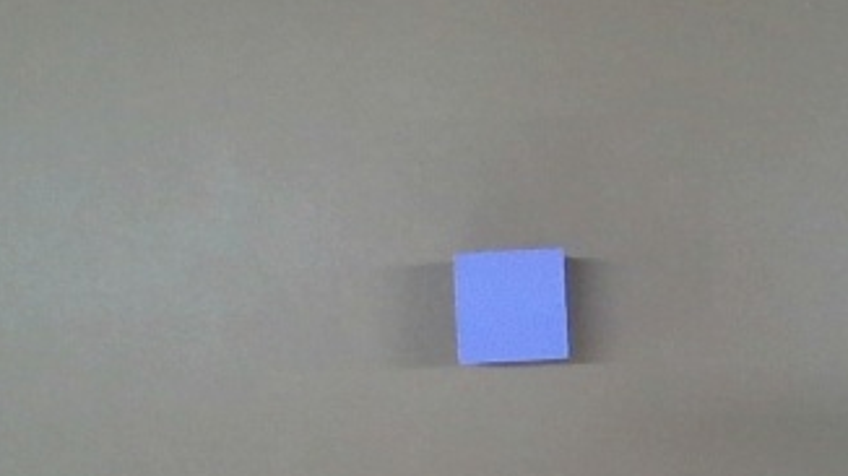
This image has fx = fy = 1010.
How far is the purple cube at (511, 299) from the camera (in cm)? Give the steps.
Physical size ≈ 6.1 cm
Opposite edges: (509, 249), (514, 361)
Apparent size = sqrt((514 - 509)^2 + (361 - 249)^2) = 112 px
Distance from the camera = focal length * physical size / apparent size = 1010 * 6.1 / 112 = 55.0 cm
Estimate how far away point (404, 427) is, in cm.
61.3
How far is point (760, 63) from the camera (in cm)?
60.6
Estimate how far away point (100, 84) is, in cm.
60.2
